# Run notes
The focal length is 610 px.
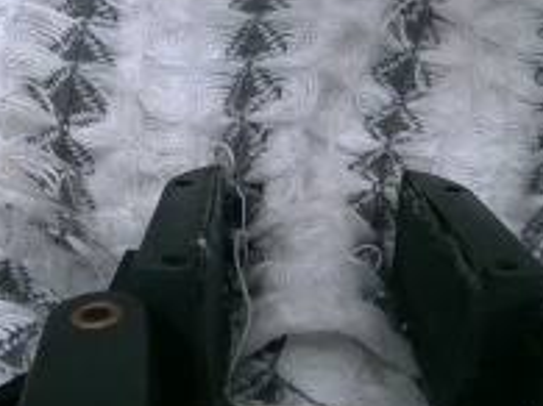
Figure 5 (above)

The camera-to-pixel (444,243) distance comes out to 82 millimetres.
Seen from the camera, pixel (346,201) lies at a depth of 103 millimetres.
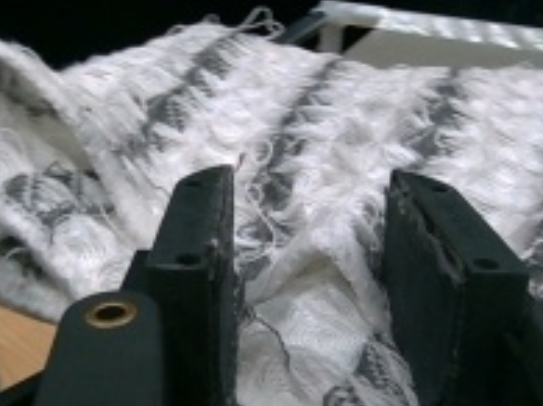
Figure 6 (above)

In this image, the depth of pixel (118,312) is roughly 72 millimetres.
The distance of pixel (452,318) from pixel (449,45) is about 236 millimetres.
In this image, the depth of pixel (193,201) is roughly 92 millimetres.
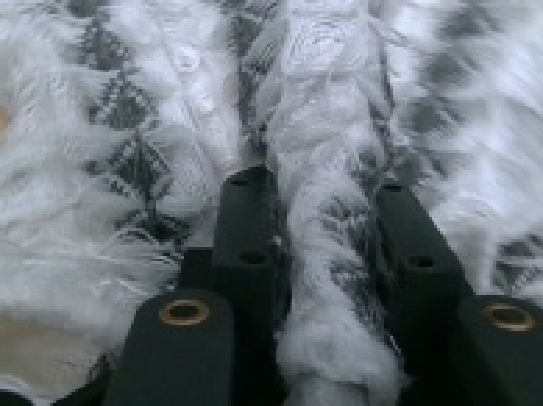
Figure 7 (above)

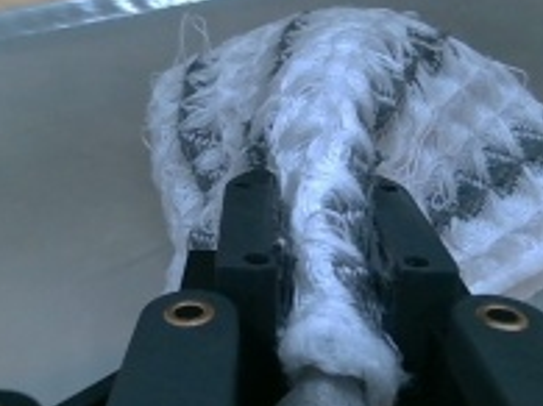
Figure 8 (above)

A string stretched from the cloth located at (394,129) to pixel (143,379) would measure 78 millimetres.
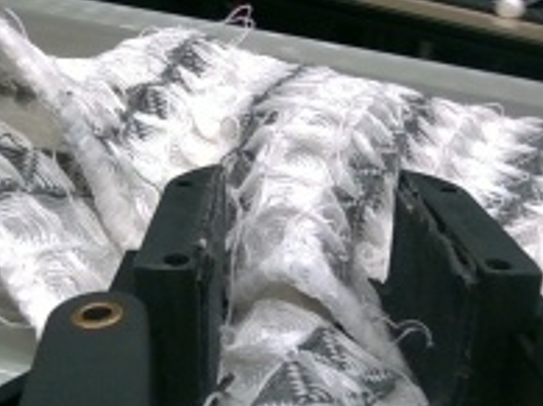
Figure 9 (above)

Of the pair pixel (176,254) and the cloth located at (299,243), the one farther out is the cloth located at (299,243).
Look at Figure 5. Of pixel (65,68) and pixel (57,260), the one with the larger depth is pixel (65,68).
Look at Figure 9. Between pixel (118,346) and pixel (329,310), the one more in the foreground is pixel (118,346).
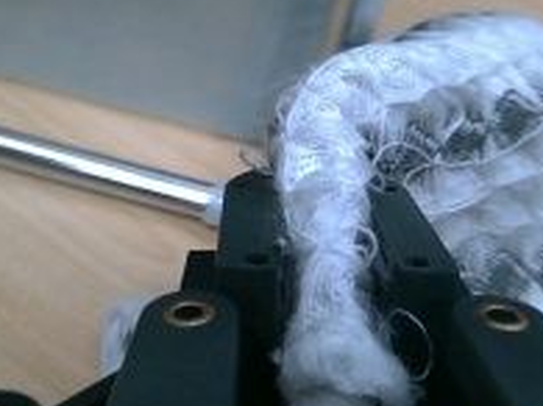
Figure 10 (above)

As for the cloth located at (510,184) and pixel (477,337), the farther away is the cloth located at (510,184).
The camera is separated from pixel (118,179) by 168 millimetres.
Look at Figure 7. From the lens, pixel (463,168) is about 95 millimetres away.
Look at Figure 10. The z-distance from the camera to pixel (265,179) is 106 millimetres.
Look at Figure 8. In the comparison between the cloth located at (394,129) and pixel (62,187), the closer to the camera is the cloth located at (394,129).
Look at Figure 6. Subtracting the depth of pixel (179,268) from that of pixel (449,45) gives 212 millimetres.
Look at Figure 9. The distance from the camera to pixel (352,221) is 127 millimetres.
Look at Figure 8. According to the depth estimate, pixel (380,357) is 79 millimetres from the camera.
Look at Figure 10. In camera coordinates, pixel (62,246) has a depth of 153 millimetres.
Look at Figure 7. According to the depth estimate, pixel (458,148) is 96 millimetres from the camera.
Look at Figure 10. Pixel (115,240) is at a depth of 157 millimetres.
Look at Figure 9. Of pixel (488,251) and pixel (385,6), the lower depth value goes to pixel (488,251).
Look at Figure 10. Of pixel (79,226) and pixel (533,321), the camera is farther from pixel (79,226).
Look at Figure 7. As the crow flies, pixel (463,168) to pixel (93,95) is 58 millimetres.
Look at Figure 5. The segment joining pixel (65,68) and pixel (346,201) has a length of 59 millimetres.
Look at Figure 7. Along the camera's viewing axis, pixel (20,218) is 84 millimetres out.
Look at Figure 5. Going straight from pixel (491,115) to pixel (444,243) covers 46 millimetres.
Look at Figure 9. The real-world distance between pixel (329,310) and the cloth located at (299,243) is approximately 21 millimetres.
